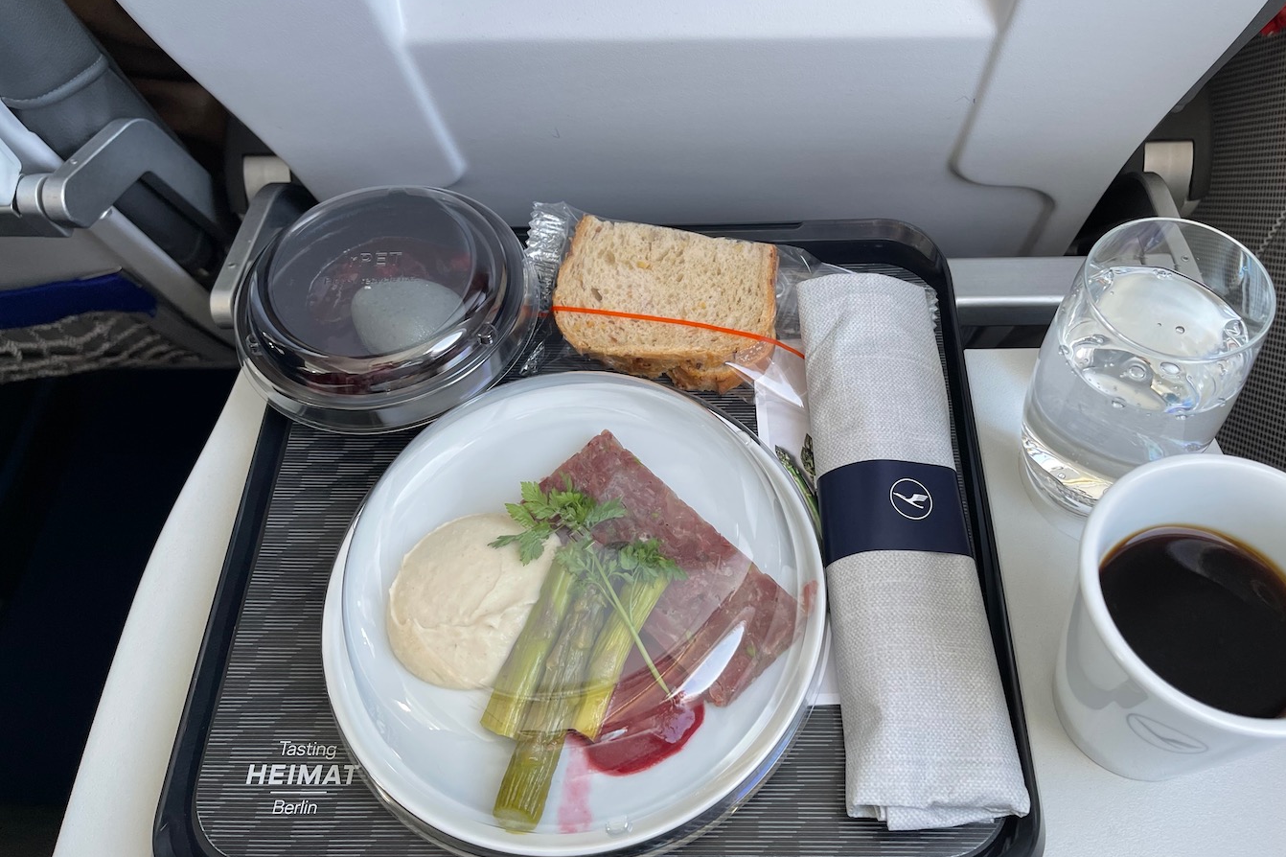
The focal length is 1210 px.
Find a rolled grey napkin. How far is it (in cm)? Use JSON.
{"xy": [902, 567], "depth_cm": 37.5}
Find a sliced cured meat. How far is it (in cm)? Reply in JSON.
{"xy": [706, 571], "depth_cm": 38.4}
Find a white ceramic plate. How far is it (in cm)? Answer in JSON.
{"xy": [445, 723], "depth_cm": 36.8}
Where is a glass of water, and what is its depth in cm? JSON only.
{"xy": [1141, 356], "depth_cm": 35.4}
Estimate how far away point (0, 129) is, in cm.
42.7
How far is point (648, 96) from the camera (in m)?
0.425
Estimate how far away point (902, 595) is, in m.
0.371
